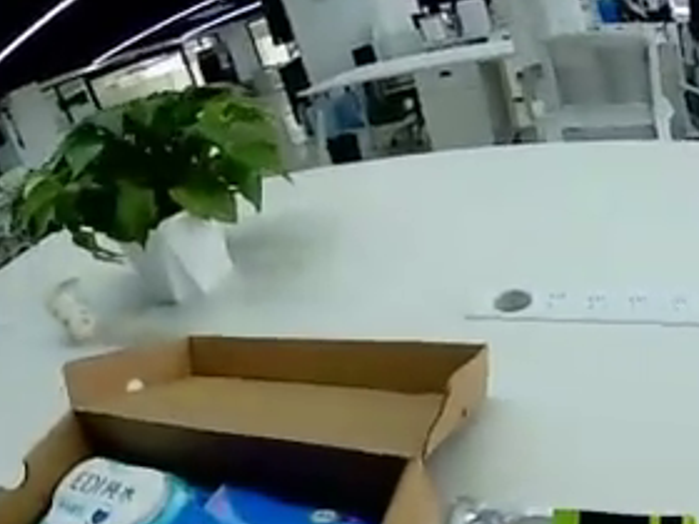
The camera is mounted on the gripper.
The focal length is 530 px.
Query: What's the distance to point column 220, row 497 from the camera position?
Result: That's 11.5in.
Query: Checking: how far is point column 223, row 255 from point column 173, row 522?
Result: Estimated: 20.5in.
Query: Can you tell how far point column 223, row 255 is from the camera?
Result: I'd estimate 30.2in.
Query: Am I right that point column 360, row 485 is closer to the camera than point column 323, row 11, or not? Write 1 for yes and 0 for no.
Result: 1
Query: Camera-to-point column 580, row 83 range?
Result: Maybe 73.8in.
